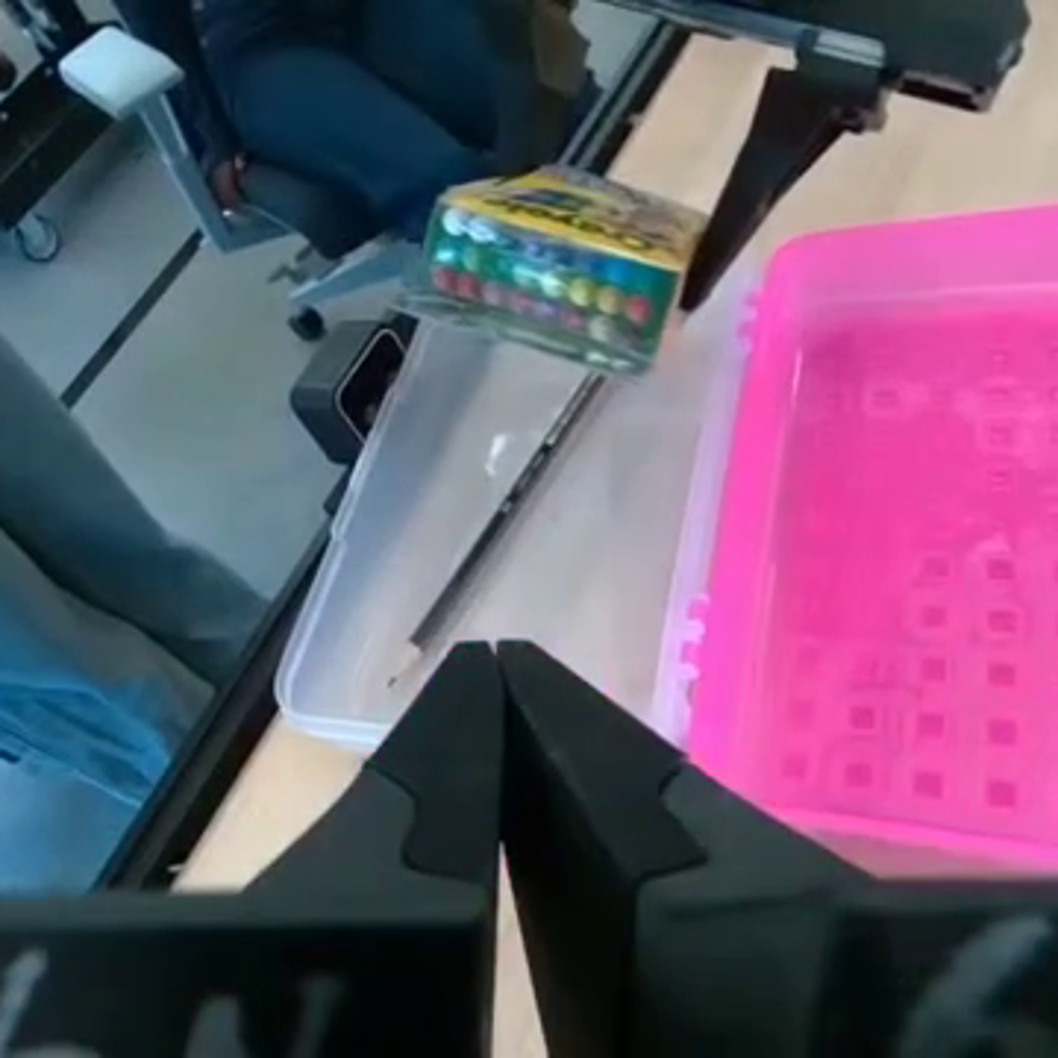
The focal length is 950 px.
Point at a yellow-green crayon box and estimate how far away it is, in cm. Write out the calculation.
Pixel: (556, 248)
Edge pixels: (434, 221), (675, 296)
Size in pixels = sqrt((675 - 434)^2 + (296 - 221)^2) = 252 px
Actual size: about 6.9 cm
Distance = focal length * actual size / size in pixels = 950 * 6.9 / 252 = 26.0 cm
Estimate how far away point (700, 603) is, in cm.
28.6
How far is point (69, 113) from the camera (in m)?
2.495
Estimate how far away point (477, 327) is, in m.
0.265
